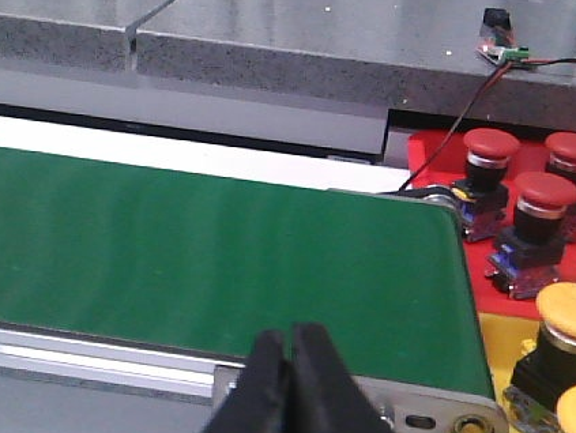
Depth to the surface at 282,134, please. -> 59.9 cm
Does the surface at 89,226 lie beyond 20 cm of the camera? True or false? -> true
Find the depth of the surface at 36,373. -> 28.1 cm
